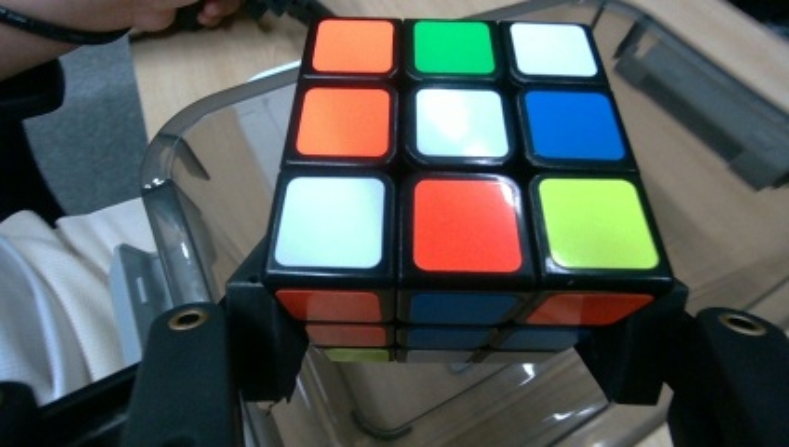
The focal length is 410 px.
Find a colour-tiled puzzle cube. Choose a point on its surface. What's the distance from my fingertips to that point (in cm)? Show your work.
Where the fingertips would meet: at (425, 246), depth ≈ 11.2 cm
Colour-tiled puzzle cube: at (464, 239), depth ≈ 6.3 cm
Ahead = object depth - fingertip depth = 6.3 - 11.2 = -4.9 cm
Right of the fingertips ≈ 0.2 cm
Down from the fingertips ≈ -0.4 cm
Straight-line distance = sqrt(ahead^2 + right^2 + down^2) = sqrt((-4.9)^2 + 0.2^2 + (-0.4)^2) = 4.9 cm
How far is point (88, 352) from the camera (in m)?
0.234
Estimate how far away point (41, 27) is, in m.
0.301
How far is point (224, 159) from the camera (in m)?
0.172
